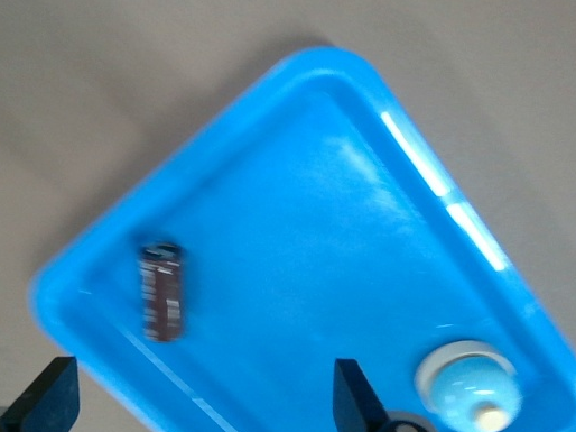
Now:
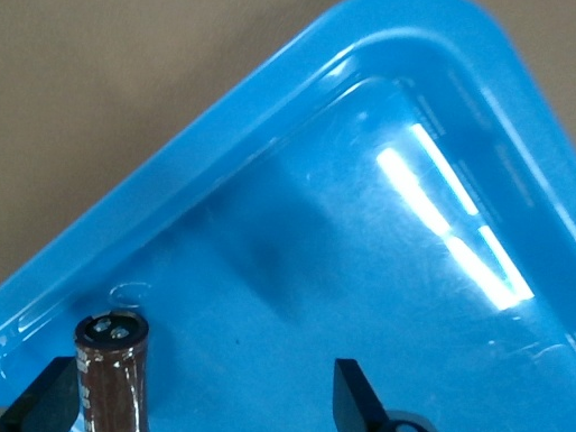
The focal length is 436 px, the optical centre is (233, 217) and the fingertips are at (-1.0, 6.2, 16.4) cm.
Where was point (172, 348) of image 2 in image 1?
[198, 267]
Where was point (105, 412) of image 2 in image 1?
[159, 302]
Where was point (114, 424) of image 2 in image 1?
[165, 310]
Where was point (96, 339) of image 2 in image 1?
[153, 257]
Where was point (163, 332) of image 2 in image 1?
[193, 257]
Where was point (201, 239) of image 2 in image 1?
[214, 195]
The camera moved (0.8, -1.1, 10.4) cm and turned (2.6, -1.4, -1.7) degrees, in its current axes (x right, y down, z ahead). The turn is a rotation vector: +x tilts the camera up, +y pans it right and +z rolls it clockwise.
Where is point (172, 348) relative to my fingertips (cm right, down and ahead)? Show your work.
In image 1: (198, 267)
Lens distortion: small
Without the rotation = (198, 267) rotated by (-2.6, 1.4, 1.7) degrees = (207, 286)
Disparity in y = 286 - 348 = -62 px
Pixels from centre = 286 - 217 = 69 px
Depth = (focal length * move down - pixels from centre * move ahead) / disparity = (436 * (-1.1) - 69 * 10.4) / (-62) = (-479.6 - 717.6) / (-62) = -1197.2 / (-62) = 19.3 cm
Right of the camera = (x - centre x) * depth / focal length = (172 - 233) * 19.3 / 436 = -2.7 cm
Down from the camera = (y - centre y) * depth / focal length = (348 - 217) * 19.3 / 436 = 5.8 cm
From the fingertips = (right, down, depth) - fingertips = (-2.7, 5.8, 19.3) - (-1.0, 6.2, 16.4) = (-1.7, -0.4, 2.9) cm
If I closed now, would that point be between the fingertips? no
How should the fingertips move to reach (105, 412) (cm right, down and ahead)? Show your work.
In image 1: (159, 302)
Lens distortion: small
Without the rotation = (159, 302) rotated by (-2.6, 1.4, 1.7) degrees = (166, 320)
Disparity in y = 320 - 412 = -92 px
Pixels from centre = 320 - 217 = 103 px
Depth = (focal length * move down - pixels from centre * move ahead) / disparity = (436 * (-1.1) - 103 * 10.4) / (-92) = (-479.6 - 1071.2) / (-92) = -1550.8 / (-92) = 16.9 cm
Right of the camera = (x - centre x) * depth / focal length = (105 - 233) * 16.9 / 436 = -5.0 cm
Down from the camera = (y - centre y) * depth / focal length = (412 - 217) * 16.9 / 436 = 7.6 cm
From the fingertips = (right, down, depth) - fingertips = (-5.0, 7.6, 16.9) - (-1.0, 6.2, 16.4) = (-4.0, 1.4, 0.5) cm
If I closed now, would that point be between the fingertips? maybe
